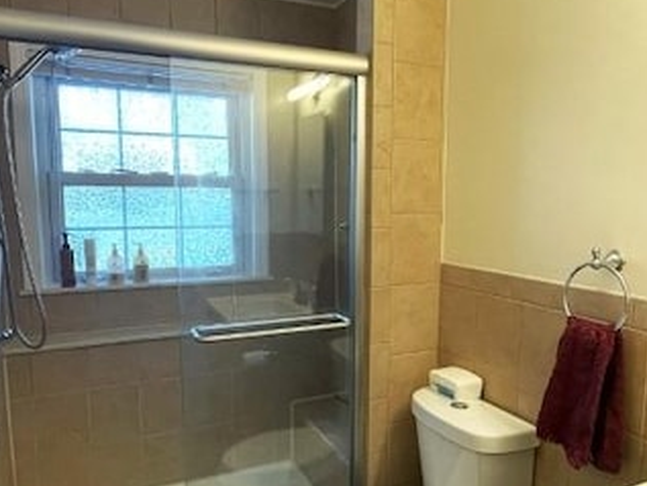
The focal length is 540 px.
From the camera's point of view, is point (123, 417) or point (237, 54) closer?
point (237, 54)

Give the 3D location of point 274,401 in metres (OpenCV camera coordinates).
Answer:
(-0.18, 0.61, 2.04)

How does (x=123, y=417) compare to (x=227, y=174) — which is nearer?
(x=227, y=174)

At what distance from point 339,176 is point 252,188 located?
1.03ft

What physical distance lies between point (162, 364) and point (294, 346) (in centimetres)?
74

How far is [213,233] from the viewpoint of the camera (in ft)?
6.16

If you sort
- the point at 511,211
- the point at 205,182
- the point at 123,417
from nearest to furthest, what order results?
1. the point at 511,211
2. the point at 205,182
3. the point at 123,417

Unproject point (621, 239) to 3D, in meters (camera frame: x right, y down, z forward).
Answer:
(0.72, -0.01, 1.27)

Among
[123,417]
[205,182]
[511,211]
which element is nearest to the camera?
[511,211]

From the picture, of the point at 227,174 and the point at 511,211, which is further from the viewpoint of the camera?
the point at 227,174

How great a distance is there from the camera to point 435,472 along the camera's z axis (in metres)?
1.61

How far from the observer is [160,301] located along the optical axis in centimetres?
245

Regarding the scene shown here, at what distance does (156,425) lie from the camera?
2.41 m

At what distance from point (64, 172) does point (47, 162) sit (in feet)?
0.24

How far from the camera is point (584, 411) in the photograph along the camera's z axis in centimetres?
124

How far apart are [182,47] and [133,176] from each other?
3.37 ft

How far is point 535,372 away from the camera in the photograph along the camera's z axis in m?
1.49

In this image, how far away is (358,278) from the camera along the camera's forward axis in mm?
1851

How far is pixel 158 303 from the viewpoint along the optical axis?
2448mm

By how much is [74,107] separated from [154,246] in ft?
2.21

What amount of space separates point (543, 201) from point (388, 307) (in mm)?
621

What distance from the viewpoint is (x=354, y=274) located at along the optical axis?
1878 mm

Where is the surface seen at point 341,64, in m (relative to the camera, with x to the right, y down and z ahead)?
(0.06, -0.57, 1.74)
